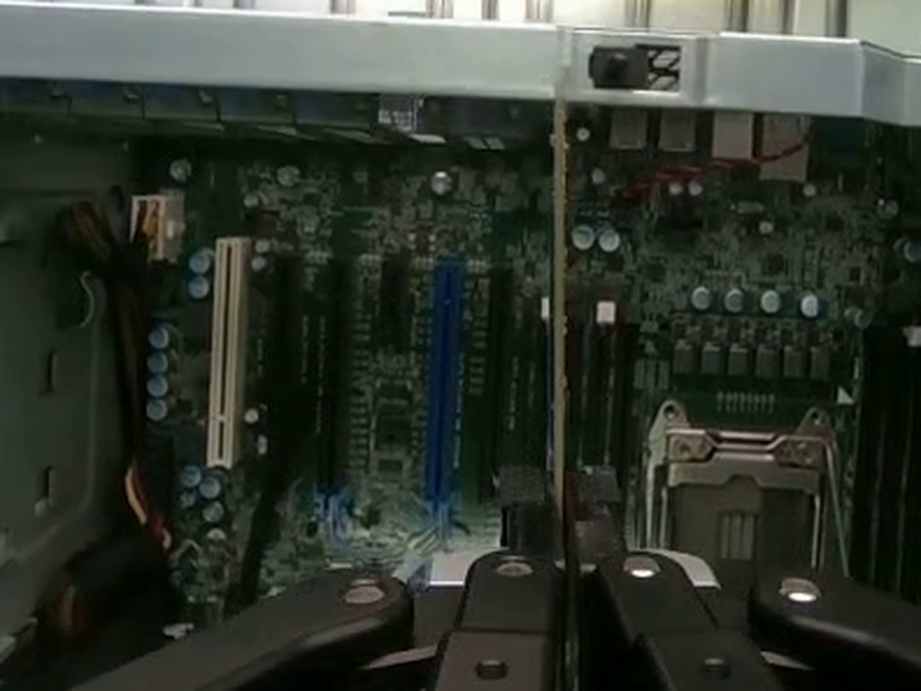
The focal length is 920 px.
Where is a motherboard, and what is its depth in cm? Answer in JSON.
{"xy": [361, 296], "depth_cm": 35.2}
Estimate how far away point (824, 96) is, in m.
0.199
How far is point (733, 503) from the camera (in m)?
0.350
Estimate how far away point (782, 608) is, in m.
0.098
